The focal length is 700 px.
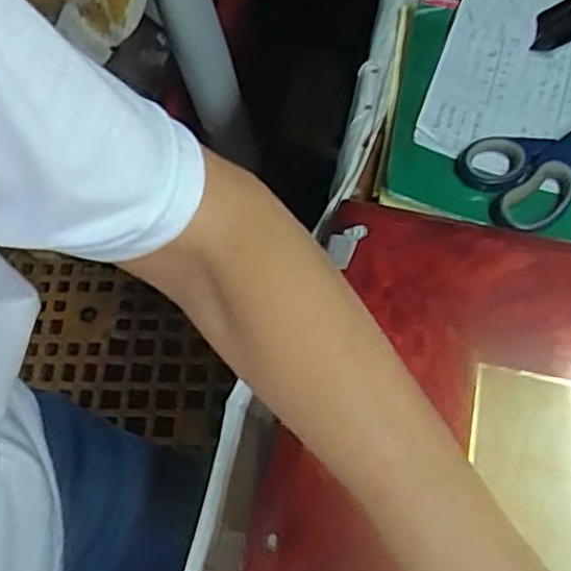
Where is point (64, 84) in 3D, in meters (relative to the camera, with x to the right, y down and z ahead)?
(-0.069, -0.062, 0.221)

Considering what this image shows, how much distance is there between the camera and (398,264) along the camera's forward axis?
0.427m

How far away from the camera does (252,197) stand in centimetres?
29.4

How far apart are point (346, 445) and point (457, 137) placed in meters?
0.316

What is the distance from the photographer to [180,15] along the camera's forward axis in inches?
32.37

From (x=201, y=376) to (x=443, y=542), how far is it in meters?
0.883

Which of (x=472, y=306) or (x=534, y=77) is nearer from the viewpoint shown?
(x=472, y=306)

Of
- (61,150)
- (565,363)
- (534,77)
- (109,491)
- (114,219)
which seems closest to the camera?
(61,150)

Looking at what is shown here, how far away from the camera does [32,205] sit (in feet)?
0.770

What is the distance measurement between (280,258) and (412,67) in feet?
1.059

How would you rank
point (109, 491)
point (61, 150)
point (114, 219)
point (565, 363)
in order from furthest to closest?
point (109, 491), point (565, 363), point (114, 219), point (61, 150)

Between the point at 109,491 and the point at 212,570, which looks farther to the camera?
the point at 109,491

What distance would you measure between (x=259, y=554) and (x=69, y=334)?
86.4 cm

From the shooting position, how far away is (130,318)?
116.1 cm

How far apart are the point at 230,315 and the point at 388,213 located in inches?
8.07

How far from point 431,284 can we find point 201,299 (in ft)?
0.593

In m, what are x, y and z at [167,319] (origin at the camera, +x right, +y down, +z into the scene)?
(-0.191, 0.055, 1.148)

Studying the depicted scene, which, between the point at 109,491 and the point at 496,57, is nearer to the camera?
the point at 109,491

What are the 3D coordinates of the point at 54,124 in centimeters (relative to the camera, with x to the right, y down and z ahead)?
(-7.0, -4.9, 21.7)

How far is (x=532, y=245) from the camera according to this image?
0.447 metres

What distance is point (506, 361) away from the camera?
401mm

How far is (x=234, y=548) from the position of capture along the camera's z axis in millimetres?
420

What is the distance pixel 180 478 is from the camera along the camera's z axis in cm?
54.0
